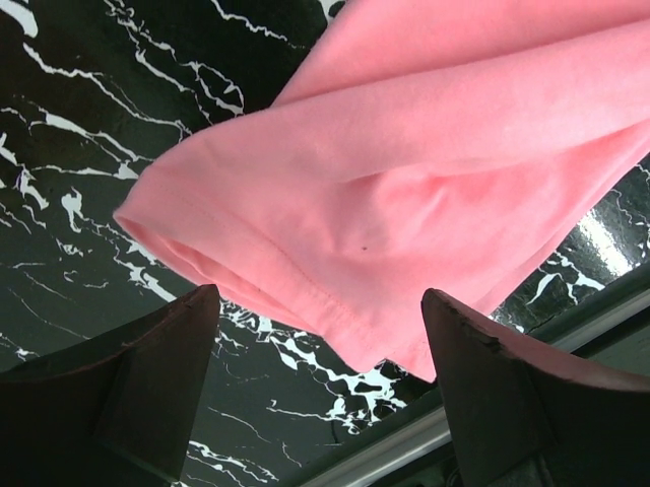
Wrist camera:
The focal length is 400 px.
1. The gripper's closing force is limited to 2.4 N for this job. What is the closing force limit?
The closing force limit is 2.4 N.
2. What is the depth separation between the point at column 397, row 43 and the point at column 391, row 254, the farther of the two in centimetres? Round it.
about 3 cm
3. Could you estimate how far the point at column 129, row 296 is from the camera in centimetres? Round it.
about 22 cm
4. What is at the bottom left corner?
A dark gripper finger
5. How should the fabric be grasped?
Gently pinch a fold or edge
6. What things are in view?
A pink garment or cloth, a black surface with white marbling, and two dark gripper fingers.
